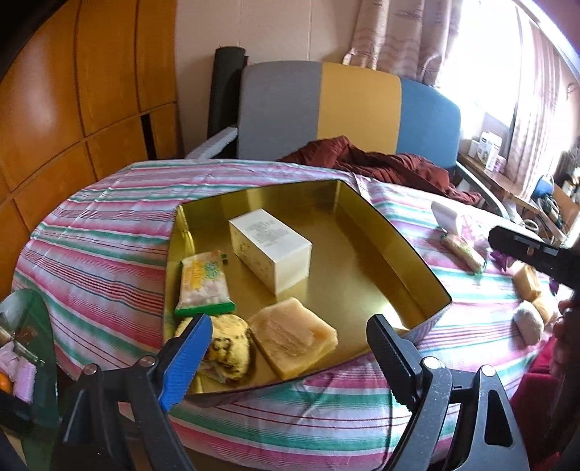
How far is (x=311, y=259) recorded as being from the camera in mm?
297

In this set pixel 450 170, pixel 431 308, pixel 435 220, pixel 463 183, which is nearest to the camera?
pixel 431 308

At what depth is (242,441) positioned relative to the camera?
140mm

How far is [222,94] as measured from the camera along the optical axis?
34.86 inches

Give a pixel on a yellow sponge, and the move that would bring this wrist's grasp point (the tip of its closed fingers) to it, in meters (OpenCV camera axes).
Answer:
(294, 335), offset (0.005, 0.033, 0.048)

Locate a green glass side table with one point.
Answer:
(25, 326)

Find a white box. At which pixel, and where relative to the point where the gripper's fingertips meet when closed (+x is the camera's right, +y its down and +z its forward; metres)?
(271, 250), offset (-0.017, -0.038, 0.100)

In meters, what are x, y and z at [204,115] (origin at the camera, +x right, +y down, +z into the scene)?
(-0.527, -0.868, 1.124)

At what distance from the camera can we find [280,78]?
79.3 centimetres

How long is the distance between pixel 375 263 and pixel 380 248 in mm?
26

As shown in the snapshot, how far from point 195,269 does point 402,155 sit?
0.689 metres

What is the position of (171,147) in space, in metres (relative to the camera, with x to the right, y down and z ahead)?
(-0.711, -0.646, 1.108)

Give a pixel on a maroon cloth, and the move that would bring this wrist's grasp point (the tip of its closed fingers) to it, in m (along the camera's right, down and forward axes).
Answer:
(380, 166), offset (0.278, -0.299, 0.468)

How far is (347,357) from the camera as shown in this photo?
20.2 centimetres

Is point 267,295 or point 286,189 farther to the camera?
point 286,189

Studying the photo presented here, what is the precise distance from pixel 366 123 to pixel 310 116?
0.841 ft

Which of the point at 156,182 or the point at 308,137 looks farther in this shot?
the point at 308,137

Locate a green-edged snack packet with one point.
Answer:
[203,282]

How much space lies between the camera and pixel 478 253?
12.08 inches

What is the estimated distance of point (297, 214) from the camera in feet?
1.213

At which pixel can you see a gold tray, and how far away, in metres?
(398, 250), 0.266 metres

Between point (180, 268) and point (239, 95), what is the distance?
0.985 meters

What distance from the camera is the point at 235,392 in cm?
13.0
